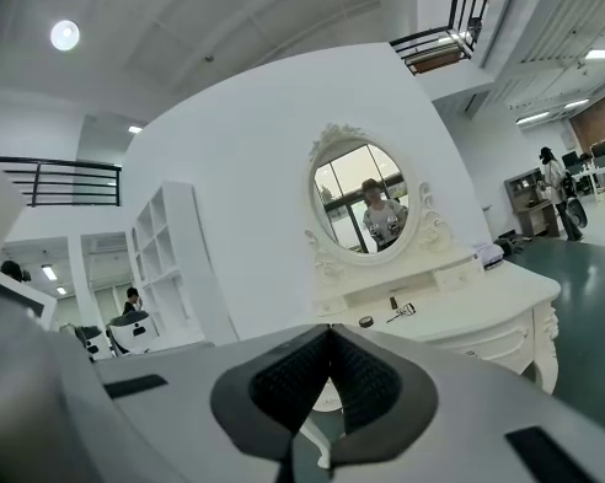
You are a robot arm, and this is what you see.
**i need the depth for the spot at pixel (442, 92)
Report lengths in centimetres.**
Estimated at 148.2 centimetres.

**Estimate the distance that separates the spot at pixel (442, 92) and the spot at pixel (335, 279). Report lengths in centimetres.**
They're about 258.4 centimetres apart.

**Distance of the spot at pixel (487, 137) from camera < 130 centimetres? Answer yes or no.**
No

